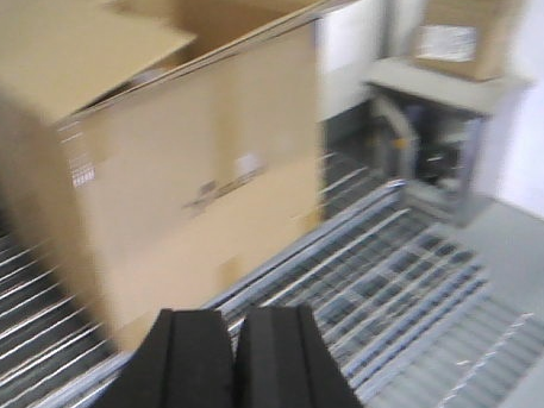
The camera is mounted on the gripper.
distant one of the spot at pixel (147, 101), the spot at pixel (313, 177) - The spot at pixel (313, 177).
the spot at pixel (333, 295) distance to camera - 1.24 m.
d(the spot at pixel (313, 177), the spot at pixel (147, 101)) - 0.44 m.
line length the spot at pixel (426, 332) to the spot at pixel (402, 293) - 0.09 m.
